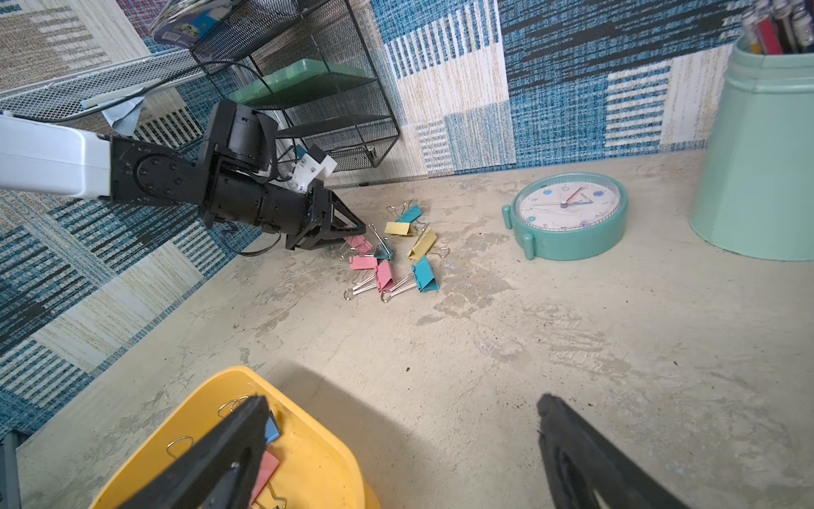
jaw tips to the round teal clock forward along the approach axis: 26 cm
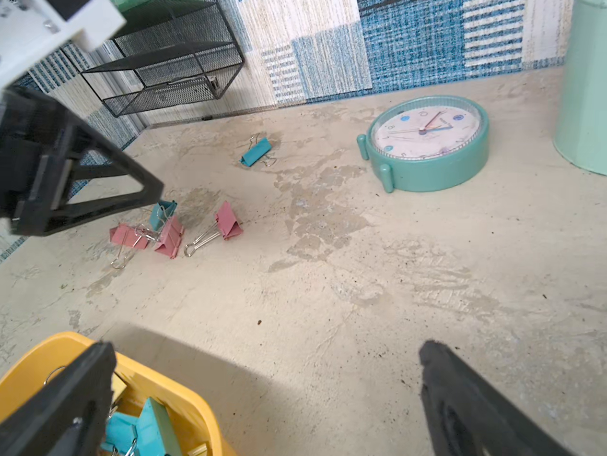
jaw tips to the round teal clock forward along the approach axis: 27 cm
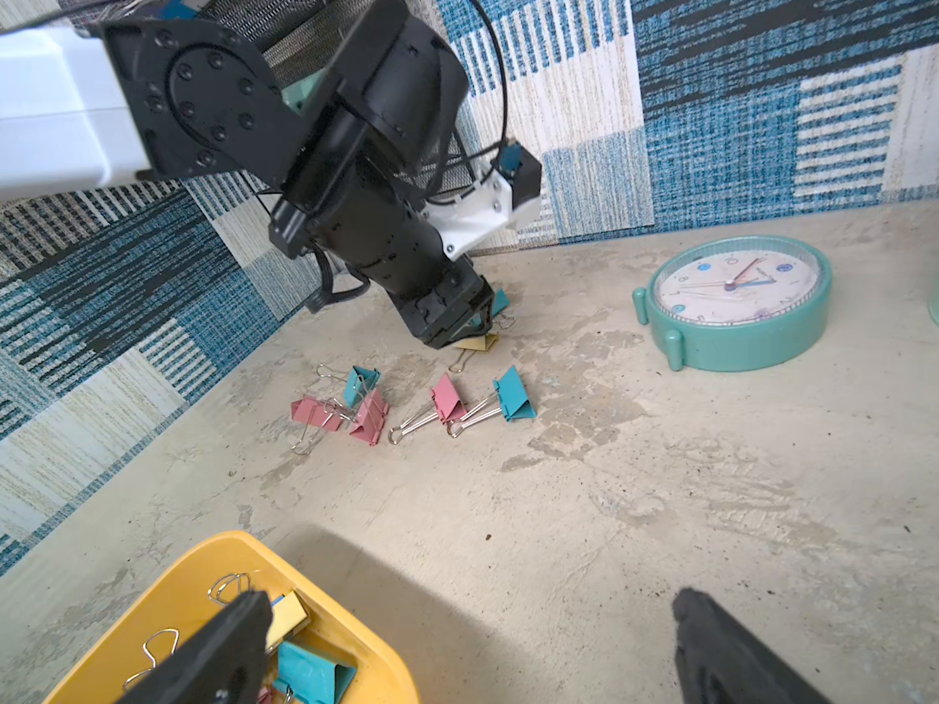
jaw tips to the teal clip at (315, 676) forward along the approach axis: 9 cm
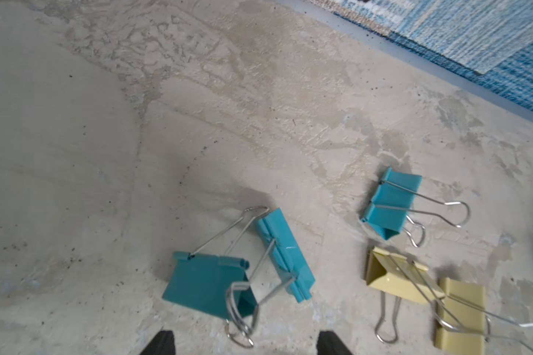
jaw tips to the teal binder clip at (386, 215) forward along the approach axis: 10 cm
